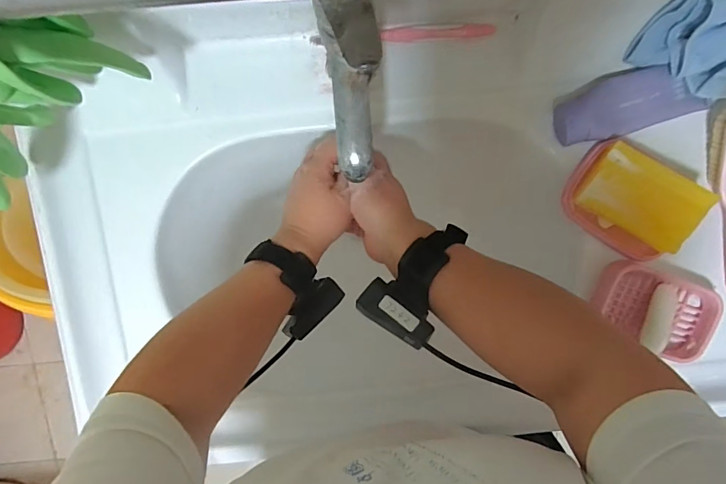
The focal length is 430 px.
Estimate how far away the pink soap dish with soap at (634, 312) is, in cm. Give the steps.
Opposite edges: (599, 276), (714, 334)
True size: about 14.2 cm
Size in pixels = sqrt((714 - 599)^2 + (334 - 276)^2) = 129 px
Distance = focal length * true size / size in pixels = 430 * 14.2 / 129 = 47.3 cm
